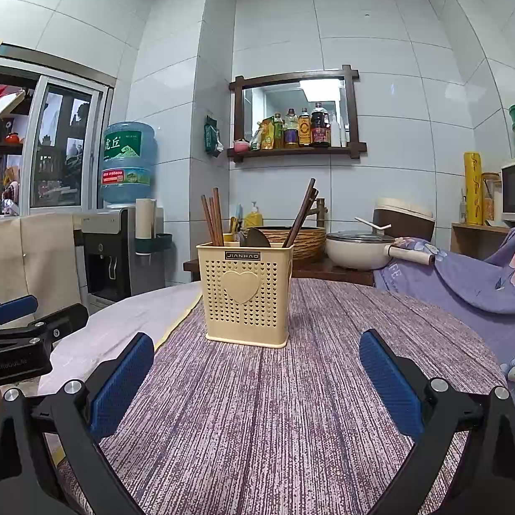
Determine the physical width of the cream perforated utensil holder. Use mm. A rough figure will do.
The cream perforated utensil holder: about 131 millimetres.

How far into the scene is the purple striped cloth, counting from the camera? Use mm. A rough figure will do.
The depth is 205 millimetres.

From the cream perforated utensil holder at <244, 282>, how far is the purple striped cloth at <228, 431>? Use mm. A rough figure will do.
Somewhere around 210 millimetres.

What is the distance between the camera and the cream perforated utensil holder? Use mm. A rough figure will do.
Somewhere near 368 millimetres.

